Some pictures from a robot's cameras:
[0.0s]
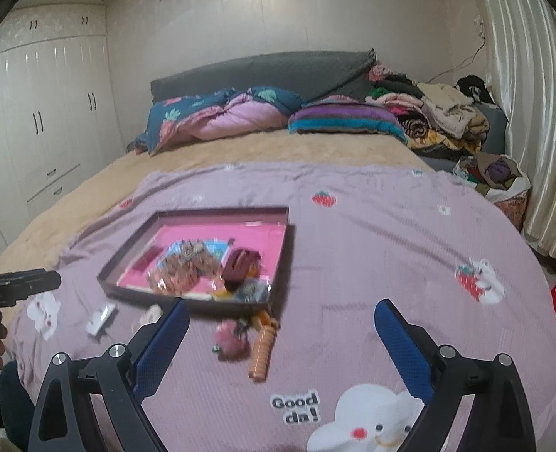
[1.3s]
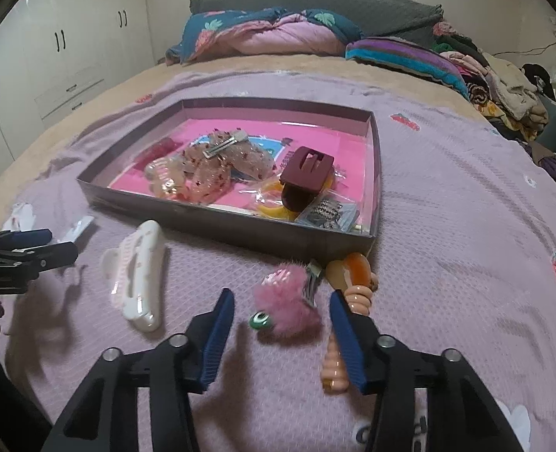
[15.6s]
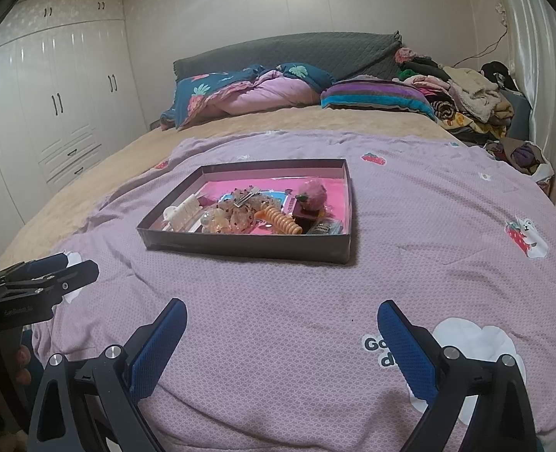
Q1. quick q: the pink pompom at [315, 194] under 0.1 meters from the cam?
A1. no

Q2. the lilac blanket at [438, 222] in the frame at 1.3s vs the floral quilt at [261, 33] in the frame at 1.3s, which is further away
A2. the floral quilt

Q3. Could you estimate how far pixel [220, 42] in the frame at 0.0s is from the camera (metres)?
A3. approx. 1.777 meters

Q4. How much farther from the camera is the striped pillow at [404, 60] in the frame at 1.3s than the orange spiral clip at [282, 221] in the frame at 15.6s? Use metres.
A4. 0.472 meters

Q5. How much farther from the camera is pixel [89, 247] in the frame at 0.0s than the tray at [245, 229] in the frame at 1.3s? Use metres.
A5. 0.294 meters

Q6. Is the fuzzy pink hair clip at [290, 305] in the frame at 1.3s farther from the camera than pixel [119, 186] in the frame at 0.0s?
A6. no

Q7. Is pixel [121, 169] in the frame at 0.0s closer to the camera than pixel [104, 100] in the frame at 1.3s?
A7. no

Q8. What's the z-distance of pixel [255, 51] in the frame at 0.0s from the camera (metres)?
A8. approx. 1.807 meters

